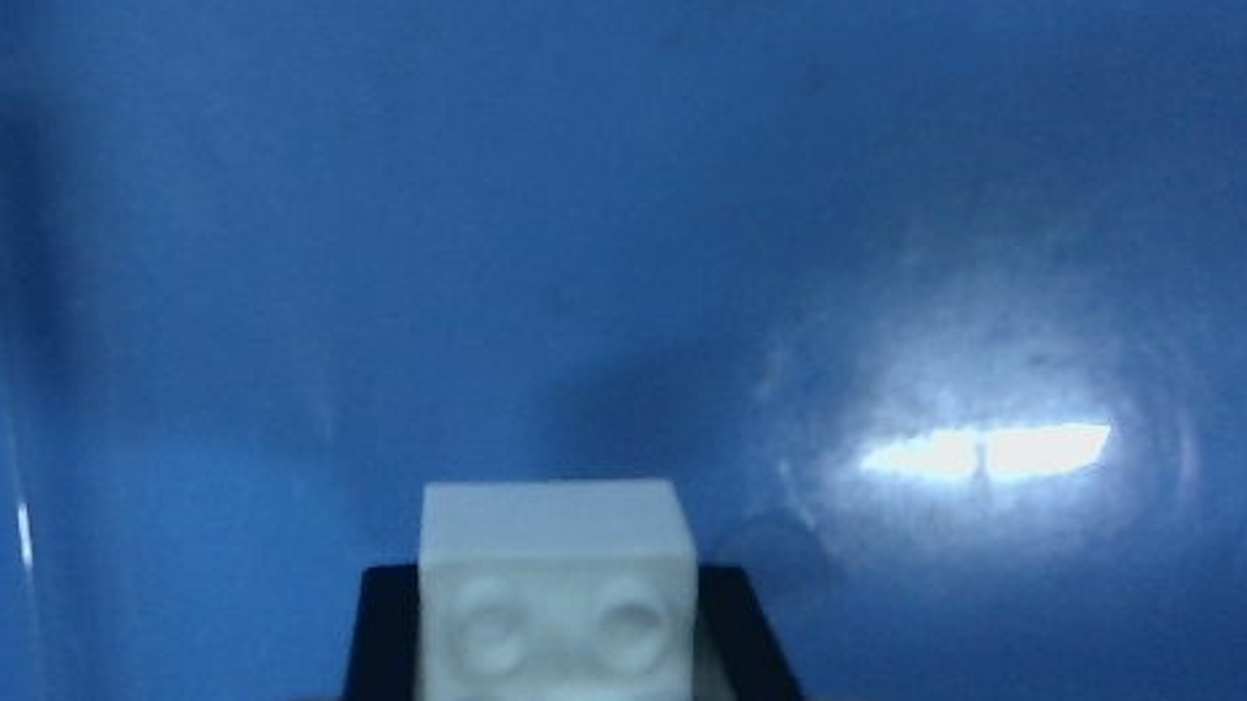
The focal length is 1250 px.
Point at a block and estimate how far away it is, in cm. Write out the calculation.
Position in the image: (555, 581)
Endpoints: (421, 640), (691, 640)
Apparent size = 691 - 421 = 270 px
True size ≈ 3.0 cm
Depth = focal length · true size / apparent size = 1250 · 3.0 / 270 = 13.9 cm
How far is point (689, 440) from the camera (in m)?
0.181
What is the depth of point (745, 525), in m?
0.184
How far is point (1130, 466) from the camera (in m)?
0.180
